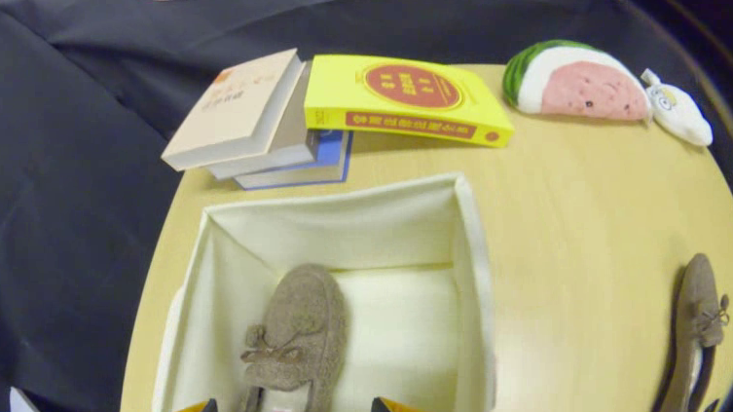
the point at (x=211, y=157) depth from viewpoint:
0.374 meters.
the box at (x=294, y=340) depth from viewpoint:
0.223 meters.
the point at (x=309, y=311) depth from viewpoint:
0.238 meters.
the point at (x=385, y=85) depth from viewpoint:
0.400 meters.
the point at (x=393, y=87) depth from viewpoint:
0.398 meters.
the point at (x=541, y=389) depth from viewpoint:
0.205 meters.
